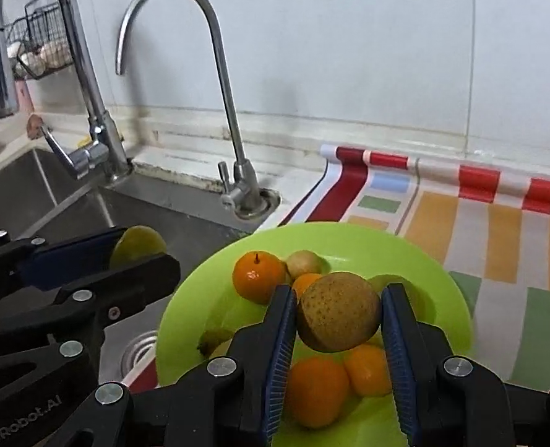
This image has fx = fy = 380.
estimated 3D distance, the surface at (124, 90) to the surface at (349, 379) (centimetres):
59.3
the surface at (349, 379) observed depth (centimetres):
20.6
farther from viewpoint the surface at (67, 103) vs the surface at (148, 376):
surface at (67, 103)
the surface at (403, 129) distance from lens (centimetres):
38.0
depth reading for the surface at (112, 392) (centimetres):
7.0
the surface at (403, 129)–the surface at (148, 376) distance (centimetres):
33.9
